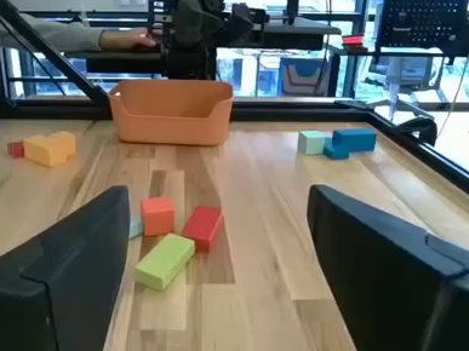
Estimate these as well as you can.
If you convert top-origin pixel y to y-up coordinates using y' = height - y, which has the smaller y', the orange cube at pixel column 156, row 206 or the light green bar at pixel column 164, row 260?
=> the light green bar
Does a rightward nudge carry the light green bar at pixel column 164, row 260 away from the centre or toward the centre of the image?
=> toward the centre
